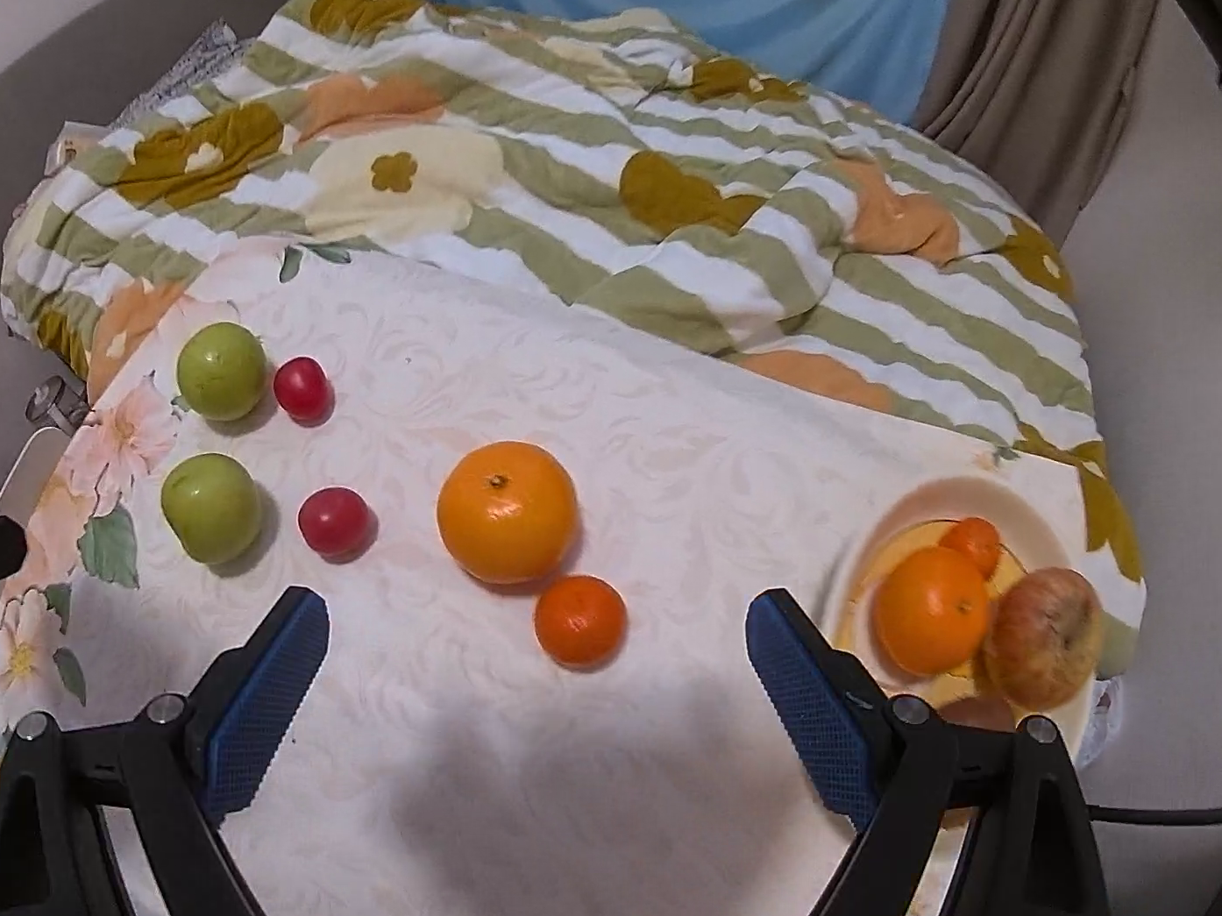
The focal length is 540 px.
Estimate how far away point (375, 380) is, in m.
0.287
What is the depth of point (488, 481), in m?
0.207
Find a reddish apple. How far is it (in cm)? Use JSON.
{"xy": [301, 385], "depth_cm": 26.3}
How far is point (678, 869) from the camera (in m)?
0.170
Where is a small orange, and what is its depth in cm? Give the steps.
Location: (578, 618)
Edges: (547, 653), (613, 588)
Size in pixels = √((613 - 547)² + (653 - 588)²) = 93 px
True size ≈ 3.6 cm
Depth = focal length × true size / size in pixels = 540 × 3.6 / 93 = 20.9 cm
